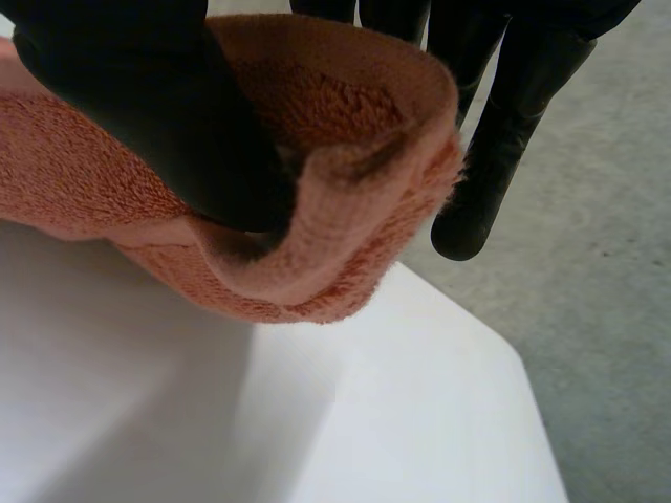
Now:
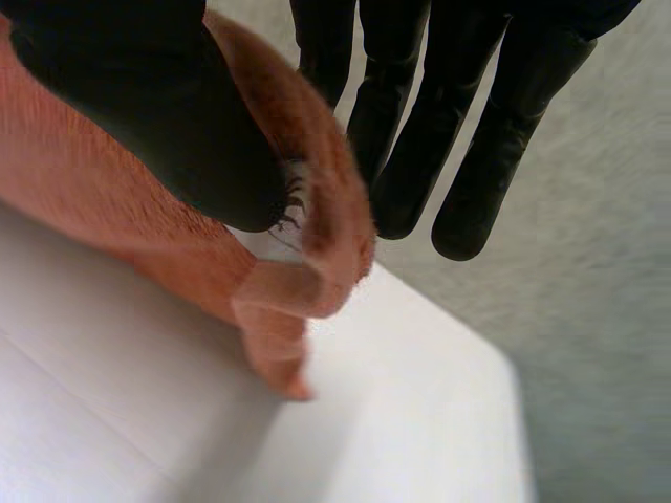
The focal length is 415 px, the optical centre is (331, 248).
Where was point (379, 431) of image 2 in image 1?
[414, 424]
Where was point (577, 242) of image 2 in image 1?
[588, 228]
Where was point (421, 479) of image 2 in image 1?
[464, 475]
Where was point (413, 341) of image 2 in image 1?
[427, 328]
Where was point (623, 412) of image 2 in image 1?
[624, 400]
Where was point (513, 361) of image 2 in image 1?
[517, 350]
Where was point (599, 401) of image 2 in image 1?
[601, 390]
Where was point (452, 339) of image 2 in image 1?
[461, 327]
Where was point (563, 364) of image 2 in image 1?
[568, 353]
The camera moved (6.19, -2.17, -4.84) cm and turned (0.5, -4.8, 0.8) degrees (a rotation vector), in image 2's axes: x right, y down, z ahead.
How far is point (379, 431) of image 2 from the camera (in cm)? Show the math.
In image 1: (414, 424)
Lens distortion: small
Without the rotation = (414, 424) rotated by (-0.5, 4.8, -0.8) degrees = (454, 431)
Disparity in x = 454 - 379 = 75 px
Pixels from centre = 454 - 331 = 123 px
Depth = (focal length × move right - pixels from centre × move ahead) / disparity = (415 × 6.19 - 123 × (-4.84)) / 75 = (2568.85 - (-595.32)) / 75 = 3164.17 / 75 = 42.2 cm
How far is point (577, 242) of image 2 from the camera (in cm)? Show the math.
In image 1: (588, 228)
Lens distortion: small
Without the rotation = (588, 228) rotated by (-0.5, 4.8, -0.8) degrees = (638, 227)
Disparity in x = 638 - 577 = 61 px
Pixels from centre = 638 - 331 = 307 px
Depth = (focal length × move right - pixels from centre × move ahead) / disparity = (415 × 6.19 - 307 × (-4.84)) / 61 = (2568.85 - (-1485.88)) / 61 = 4054.73 / 61 = 66.5 cm
